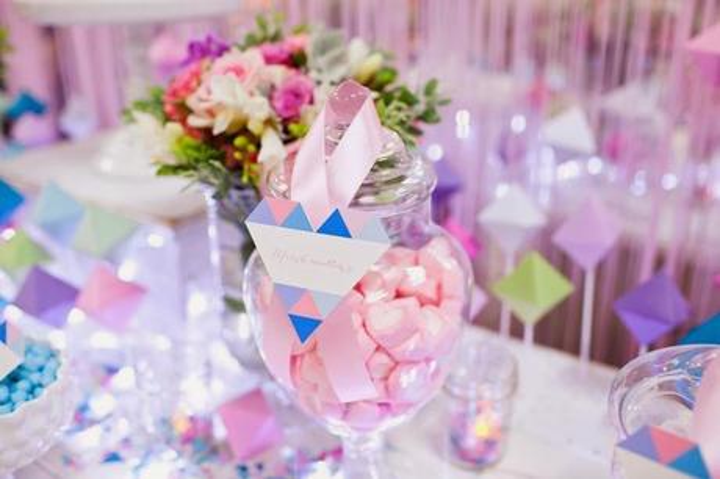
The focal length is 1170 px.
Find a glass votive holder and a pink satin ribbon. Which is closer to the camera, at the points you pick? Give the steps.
Glass votive holder: at (479, 403), depth: about 97.7 cm
Pink satin ribbon: at (320, 198), depth: about 80.2 cm
Compare the depths: 80.2 < 97.7
Closer: pink satin ribbon
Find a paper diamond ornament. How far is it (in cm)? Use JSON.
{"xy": [315, 257], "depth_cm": 79.0}
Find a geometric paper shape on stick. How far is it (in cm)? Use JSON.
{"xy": [532, 288], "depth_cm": 103.3}
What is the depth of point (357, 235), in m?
0.78
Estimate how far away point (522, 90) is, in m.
1.29
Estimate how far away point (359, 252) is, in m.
0.78
